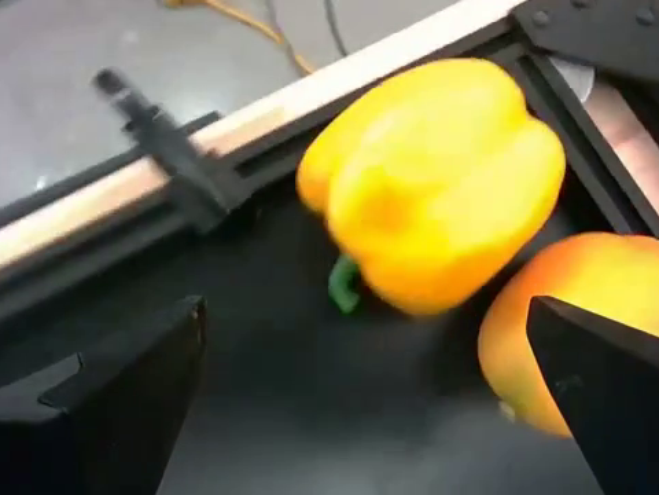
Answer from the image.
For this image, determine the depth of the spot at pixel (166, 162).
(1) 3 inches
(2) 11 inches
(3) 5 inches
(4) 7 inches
4
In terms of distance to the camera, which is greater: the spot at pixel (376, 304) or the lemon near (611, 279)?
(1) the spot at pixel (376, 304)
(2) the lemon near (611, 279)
1
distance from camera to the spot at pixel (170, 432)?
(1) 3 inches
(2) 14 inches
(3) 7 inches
1
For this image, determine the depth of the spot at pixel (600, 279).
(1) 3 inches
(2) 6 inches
2
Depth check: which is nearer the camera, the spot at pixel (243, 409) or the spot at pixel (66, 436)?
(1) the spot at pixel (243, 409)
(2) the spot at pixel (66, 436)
2
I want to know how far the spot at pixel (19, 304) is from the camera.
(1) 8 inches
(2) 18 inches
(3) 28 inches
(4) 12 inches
1
